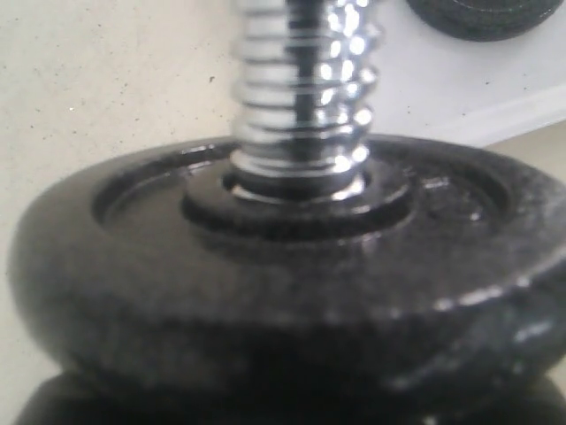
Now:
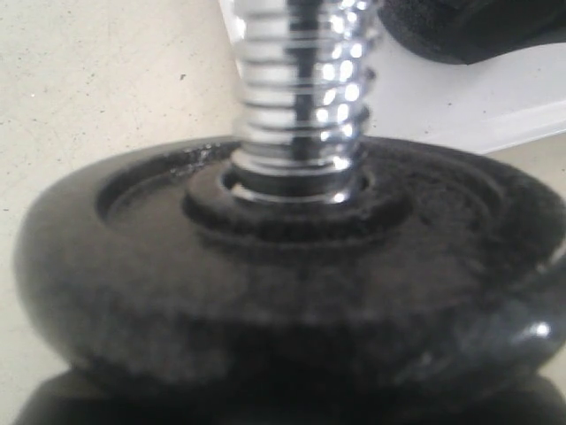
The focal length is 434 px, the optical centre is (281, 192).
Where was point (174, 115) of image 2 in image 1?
[206, 117]
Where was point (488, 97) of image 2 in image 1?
[529, 72]
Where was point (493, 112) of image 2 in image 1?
[535, 87]
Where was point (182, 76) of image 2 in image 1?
[211, 78]
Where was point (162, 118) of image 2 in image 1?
[194, 121]
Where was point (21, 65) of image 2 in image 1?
[58, 80]
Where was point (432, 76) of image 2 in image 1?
[467, 55]
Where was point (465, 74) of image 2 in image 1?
[502, 50]
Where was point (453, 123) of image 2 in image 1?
[492, 102]
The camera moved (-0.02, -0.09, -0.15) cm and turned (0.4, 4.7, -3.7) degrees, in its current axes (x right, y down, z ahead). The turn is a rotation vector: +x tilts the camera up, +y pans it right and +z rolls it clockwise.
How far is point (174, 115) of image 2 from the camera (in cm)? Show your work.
In image 1: (206, 117)
Lens distortion: small
Corrected for the turn = (206, 117) rotated by (-0.4, -4.7, 3.7) degrees = (174, 113)
Disparity in y = 113 - 115 = -2 px, too small to triangulate
Depth ≈ 24.0 cm
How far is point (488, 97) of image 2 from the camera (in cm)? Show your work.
In image 1: (529, 72)
Lens distortion: small
Corrected for the turn = (529, 72) rotated by (-0.4, -4.7, 3.7) degrees = (490, 95)
Disparity in x = 490 - 488 = 2 px, too small to triangulate
Depth ≈ 25.3 cm
